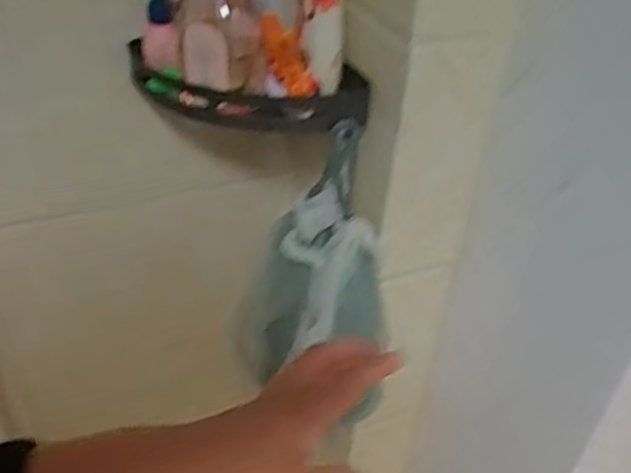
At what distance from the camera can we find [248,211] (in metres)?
0.970

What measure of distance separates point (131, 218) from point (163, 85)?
31.6 cm

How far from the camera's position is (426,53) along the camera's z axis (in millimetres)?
597

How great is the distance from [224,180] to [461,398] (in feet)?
1.440

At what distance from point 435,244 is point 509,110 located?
19.2cm

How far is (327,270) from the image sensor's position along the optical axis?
69.5 centimetres

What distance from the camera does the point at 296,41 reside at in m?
0.666

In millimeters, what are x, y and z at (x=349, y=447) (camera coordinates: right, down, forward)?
(51, 319, 980)

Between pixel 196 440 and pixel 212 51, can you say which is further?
pixel 212 51

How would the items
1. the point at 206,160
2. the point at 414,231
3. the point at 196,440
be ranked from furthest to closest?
the point at 206,160, the point at 414,231, the point at 196,440

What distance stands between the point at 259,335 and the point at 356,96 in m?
0.332

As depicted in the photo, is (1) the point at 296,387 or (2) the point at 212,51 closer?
(1) the point at 296,387

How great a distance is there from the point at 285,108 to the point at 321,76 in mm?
51

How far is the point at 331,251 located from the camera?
0.692 meters

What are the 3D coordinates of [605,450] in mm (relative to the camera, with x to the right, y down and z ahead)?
(309, 228, 685)

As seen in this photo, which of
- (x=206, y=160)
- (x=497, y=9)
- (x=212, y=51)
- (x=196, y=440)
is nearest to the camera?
(x=196, y=440)

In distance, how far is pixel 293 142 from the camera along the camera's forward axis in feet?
2.960

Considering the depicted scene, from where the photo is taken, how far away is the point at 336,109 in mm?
683

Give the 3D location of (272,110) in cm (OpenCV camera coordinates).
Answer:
(-4.6, -13.3, 68.9)

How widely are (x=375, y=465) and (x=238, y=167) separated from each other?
52.4 cm

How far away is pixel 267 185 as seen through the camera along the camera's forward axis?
0.948 meters

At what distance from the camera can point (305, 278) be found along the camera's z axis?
0.714 metres
